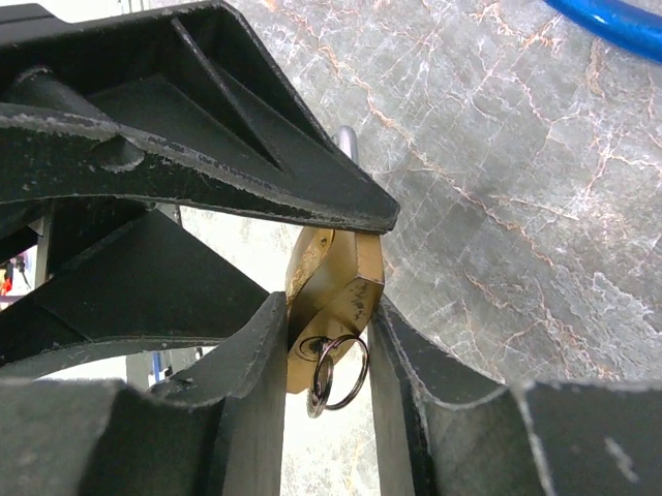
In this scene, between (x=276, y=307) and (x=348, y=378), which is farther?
(x=348, y=378)

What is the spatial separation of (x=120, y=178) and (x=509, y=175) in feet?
0.481

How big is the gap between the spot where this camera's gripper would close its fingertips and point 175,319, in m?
0.056

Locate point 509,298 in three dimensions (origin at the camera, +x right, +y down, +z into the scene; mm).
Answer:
(69, 19, 172)

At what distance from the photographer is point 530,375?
0.161 m

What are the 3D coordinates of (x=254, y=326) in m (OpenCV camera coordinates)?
(-0.019, 0.019, 0.110)

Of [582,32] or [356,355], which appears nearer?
[582,32]

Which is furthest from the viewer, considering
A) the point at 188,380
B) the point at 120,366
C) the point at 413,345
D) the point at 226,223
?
the point at 120,366

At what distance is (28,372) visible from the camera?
13.8 cm

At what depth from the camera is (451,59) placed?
211 millimetres

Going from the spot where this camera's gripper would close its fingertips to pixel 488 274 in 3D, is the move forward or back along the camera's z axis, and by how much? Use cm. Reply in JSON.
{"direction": "forward", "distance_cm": 3.0}

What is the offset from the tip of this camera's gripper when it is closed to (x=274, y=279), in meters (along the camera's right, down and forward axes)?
(-0.035, 0.002, 0.129)

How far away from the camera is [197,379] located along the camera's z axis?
78 mm

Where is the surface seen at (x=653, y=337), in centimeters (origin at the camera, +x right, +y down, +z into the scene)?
(10.1, 2.8, 13.7)

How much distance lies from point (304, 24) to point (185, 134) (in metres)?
0.229

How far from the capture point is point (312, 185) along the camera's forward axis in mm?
121

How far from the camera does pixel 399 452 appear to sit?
0.222ft

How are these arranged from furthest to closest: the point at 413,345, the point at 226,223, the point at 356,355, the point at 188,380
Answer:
the point at 226,223 → the point at 356,355 → the point at 413,345 → the point at 188,380

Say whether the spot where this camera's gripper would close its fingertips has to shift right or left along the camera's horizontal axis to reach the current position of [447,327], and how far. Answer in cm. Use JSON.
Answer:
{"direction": "right", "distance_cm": 4.9}

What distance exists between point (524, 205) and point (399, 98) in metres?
0.092

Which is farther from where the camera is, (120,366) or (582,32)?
(120,366)

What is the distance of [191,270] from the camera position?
0.573ft

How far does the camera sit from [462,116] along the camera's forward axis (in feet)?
0.660

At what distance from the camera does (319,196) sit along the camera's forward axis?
0.119 meters

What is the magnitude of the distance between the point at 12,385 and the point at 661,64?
0.625 ft

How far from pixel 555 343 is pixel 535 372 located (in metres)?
0.013

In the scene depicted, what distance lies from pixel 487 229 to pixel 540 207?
22 millimetres
